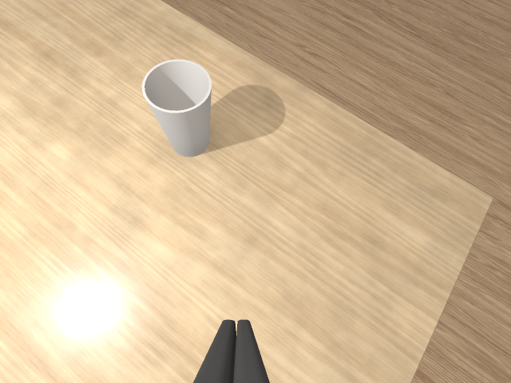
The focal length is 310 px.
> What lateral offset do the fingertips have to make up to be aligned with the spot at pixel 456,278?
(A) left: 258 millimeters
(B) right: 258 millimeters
(B) right: 258 millimeters
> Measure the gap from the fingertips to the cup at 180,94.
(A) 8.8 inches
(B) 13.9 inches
(B) 13.9 inches
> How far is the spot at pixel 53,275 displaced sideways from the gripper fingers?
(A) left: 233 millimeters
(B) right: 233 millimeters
(A) left: 233 millimeters
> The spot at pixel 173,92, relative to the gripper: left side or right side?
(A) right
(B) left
(B) left
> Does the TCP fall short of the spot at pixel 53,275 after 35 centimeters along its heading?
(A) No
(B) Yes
(A) No
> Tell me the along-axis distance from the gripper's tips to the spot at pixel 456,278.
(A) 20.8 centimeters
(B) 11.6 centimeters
(A) 20.8 centimeters
